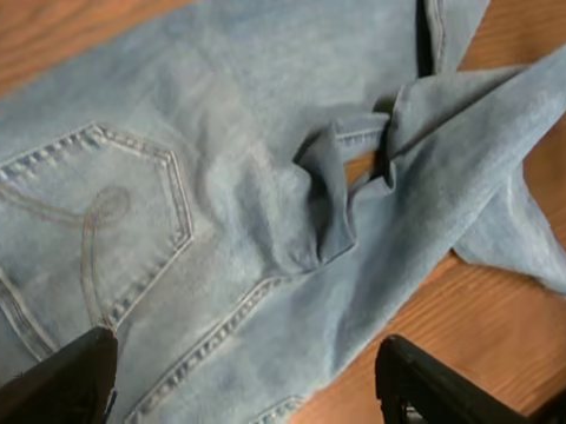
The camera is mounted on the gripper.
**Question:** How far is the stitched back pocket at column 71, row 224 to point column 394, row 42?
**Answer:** The distance separating the stitched back pocket at column 71, row 224 and point column 394, row 42 is roughly 34.5 cm.

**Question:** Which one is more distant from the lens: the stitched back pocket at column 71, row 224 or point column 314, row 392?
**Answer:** In this photo, of the stitched back pocket at column 71, row 224 and point column 314, row 392, the more distant one is point column 314, row 392.

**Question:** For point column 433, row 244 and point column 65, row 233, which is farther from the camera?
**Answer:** When point column 433, row 244 and point column 65, row 233 are compared by camera distance, the farther is point column 433, row 244.

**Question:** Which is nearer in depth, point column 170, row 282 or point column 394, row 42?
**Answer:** Between point column 170, row 282 and point column 394, row 42, the lens is nearest to point column 170, row 282.

